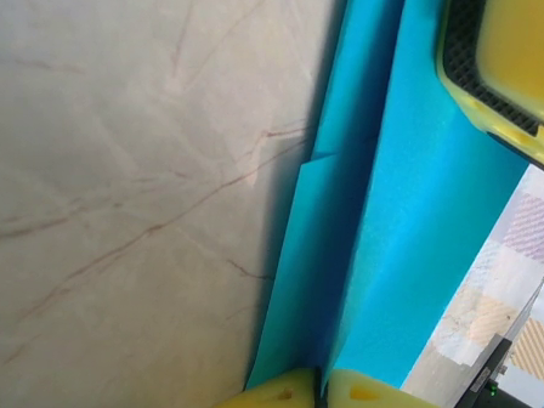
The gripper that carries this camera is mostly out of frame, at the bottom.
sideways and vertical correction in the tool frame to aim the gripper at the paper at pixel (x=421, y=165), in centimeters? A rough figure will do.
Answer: Shift 2 centimeters to the right and 4 centimeters up.
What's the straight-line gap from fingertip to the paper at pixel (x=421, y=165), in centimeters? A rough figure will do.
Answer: It's 5 centimeters.
